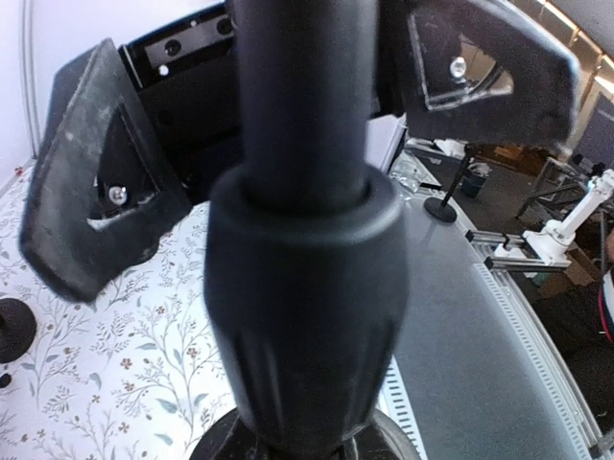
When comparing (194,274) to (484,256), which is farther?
(484,256)

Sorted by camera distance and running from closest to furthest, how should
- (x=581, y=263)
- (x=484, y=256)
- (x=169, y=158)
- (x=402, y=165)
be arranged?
(x=169, y=158) < (x=484, y=256) < (x=402, y=165) < (x=581, y=263)

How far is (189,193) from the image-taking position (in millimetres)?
116

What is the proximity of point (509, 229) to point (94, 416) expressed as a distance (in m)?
3.245

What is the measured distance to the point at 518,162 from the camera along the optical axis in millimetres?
3995

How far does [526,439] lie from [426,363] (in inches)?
9.52

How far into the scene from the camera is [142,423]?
319mm

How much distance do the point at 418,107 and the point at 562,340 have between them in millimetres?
948

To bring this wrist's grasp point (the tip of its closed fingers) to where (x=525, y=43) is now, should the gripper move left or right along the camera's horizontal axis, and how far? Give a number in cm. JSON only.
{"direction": "right", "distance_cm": 4.2}

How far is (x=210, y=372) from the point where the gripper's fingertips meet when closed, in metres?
0.365

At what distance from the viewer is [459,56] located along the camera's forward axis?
9.1cm

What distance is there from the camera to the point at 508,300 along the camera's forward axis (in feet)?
2.201

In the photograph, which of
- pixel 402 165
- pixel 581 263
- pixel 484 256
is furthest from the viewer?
pixel 581 263

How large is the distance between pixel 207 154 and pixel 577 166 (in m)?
3.878

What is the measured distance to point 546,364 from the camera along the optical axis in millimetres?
526

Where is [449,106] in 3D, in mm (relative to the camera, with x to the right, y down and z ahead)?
(43, -35, 86)

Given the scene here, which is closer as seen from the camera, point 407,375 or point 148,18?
point 407,375

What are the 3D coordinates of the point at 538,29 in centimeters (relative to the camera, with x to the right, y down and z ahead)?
(4.4, -3.7, 4.3)

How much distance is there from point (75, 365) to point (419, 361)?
527 mm

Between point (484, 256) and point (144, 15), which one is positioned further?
point (484, 256)

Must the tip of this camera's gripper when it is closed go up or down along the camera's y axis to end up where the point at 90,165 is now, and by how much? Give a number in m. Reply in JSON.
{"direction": "up", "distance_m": 0.064}

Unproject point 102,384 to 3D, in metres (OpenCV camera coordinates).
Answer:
(-0.264, 0.208, 0.338)

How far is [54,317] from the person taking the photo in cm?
38.4

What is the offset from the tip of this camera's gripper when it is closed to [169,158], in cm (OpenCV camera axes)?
(-4.9, -7.6, 1.7)

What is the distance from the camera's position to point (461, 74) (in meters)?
0.094

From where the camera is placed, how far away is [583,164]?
2.501 m

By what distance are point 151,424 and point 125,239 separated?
15.02 inches
